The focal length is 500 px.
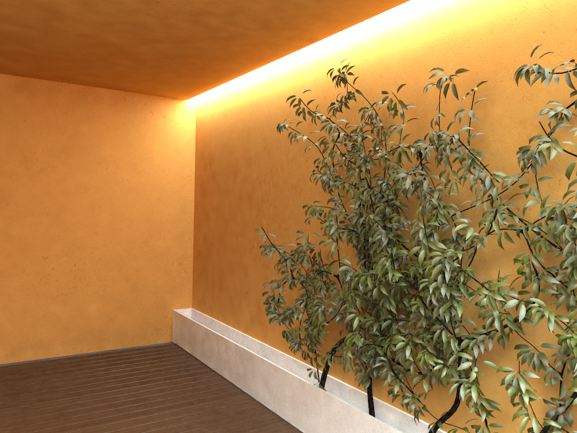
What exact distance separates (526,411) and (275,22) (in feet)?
9.22

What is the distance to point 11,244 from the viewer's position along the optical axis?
5.22 m

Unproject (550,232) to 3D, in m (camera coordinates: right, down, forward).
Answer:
(1.21, 0.07, 2.32)

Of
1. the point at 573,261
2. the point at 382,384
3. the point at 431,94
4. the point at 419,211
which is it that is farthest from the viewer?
the point at 382,384

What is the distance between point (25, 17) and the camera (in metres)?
3.52

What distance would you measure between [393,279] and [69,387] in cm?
334

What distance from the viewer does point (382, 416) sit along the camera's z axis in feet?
11.1

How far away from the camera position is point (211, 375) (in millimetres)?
4991

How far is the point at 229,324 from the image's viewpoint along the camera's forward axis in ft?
17.8

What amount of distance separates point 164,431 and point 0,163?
10.7 feet

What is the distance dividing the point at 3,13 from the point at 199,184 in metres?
3.01

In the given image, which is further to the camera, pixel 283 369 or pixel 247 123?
pixel 247 123

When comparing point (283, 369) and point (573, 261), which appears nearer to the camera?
point (573, 261)

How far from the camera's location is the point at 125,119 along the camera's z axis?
5.81 metres

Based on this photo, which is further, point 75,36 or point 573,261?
point 75,36

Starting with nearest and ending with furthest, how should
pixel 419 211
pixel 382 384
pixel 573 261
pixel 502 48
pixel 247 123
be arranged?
pixel 573 261 → pixel 419 211 → pixel 502 48 → pixel 382 384 → pixel 247 123

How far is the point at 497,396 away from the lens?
268 centimetres

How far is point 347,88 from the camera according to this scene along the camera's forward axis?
12.4 ft

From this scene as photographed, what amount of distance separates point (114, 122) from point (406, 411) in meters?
4.40

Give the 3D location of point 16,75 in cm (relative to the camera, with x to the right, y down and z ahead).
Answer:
(-282, -146, 517)

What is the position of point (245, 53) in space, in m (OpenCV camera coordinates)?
(-0.36, -1.38, 4.23)

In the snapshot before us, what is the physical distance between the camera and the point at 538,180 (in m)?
2.36

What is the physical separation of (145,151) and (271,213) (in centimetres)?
212
